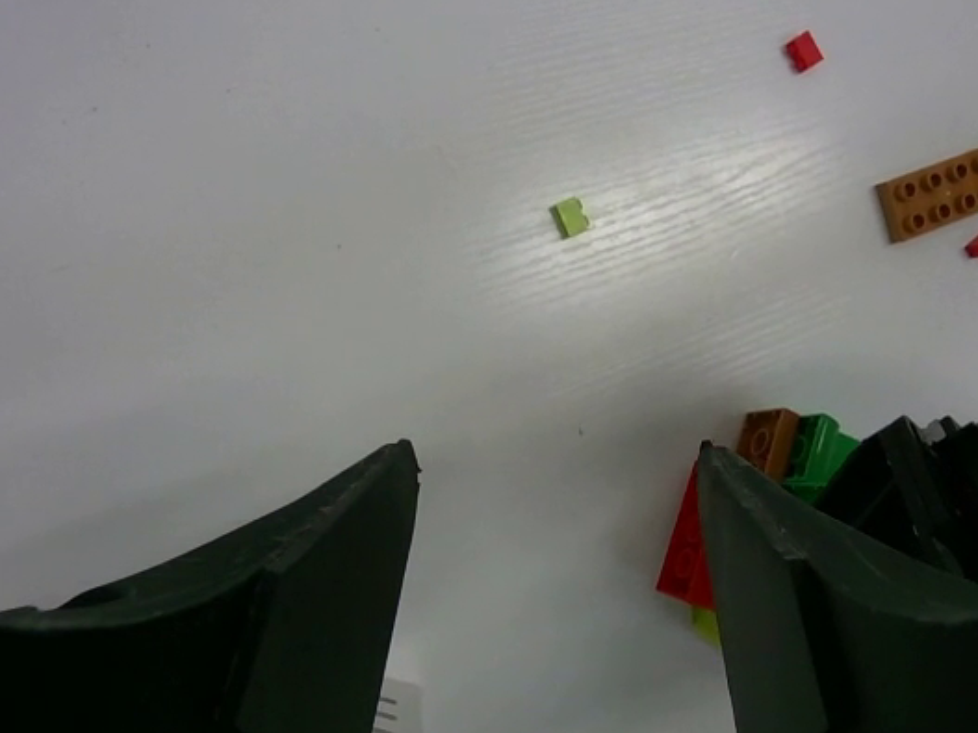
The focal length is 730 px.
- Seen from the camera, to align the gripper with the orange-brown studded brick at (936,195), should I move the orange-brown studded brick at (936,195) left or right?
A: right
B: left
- B: left
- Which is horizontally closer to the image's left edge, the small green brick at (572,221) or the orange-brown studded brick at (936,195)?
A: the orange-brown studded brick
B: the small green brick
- B: the small green brick
